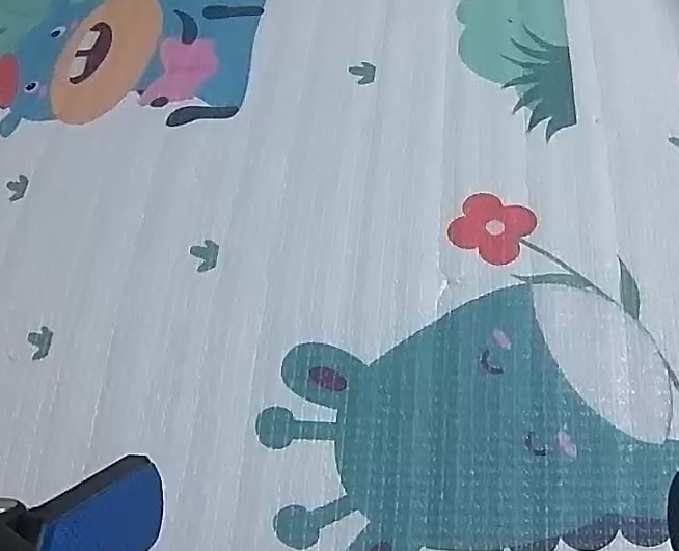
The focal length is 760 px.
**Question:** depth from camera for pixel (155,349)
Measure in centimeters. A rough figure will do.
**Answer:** 51

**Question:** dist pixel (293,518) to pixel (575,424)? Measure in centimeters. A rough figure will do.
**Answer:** 18

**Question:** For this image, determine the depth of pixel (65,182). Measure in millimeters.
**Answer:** 595

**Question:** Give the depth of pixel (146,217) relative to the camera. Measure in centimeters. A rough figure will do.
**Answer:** 57

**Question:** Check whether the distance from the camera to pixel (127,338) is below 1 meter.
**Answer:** Yes.

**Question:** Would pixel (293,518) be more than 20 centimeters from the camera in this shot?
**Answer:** Yes.

